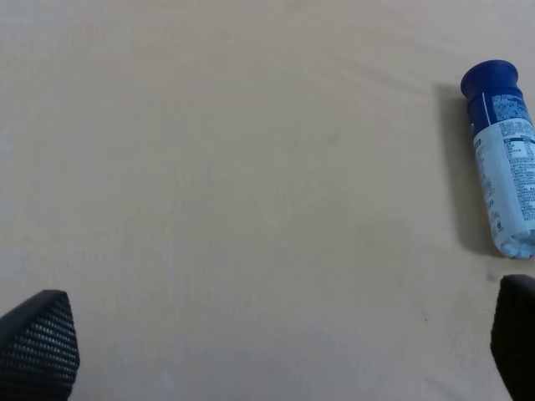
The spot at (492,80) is 1.8 inches above the table.
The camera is 13.8 inches above the table.
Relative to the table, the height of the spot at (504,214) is 1.4 inches.
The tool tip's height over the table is 9.2 inches.
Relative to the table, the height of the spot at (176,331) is 0.0 inches.
